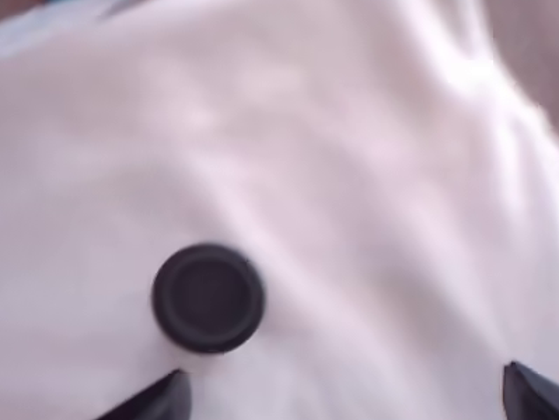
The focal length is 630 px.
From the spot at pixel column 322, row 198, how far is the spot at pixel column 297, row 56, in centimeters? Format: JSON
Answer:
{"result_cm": 6}
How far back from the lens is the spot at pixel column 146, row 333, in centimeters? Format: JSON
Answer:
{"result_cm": 24}
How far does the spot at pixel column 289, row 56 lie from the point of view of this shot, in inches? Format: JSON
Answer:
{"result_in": 11}
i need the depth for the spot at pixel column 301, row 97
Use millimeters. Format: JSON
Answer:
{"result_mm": 271}
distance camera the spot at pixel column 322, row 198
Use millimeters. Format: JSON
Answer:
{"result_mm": 266}
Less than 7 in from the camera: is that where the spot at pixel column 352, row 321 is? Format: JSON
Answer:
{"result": false}
